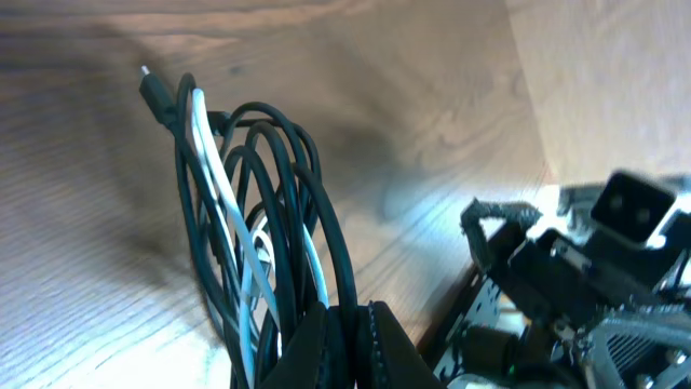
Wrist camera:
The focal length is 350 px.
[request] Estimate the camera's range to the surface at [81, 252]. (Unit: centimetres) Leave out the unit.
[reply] 20.5
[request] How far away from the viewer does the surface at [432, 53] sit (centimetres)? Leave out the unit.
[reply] 49.7
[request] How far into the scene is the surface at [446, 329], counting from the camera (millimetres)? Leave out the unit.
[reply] 441
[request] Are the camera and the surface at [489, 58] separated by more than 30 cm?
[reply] Yes
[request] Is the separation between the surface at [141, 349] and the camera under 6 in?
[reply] No
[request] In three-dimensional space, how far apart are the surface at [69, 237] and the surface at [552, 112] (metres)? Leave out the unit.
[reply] 0.829
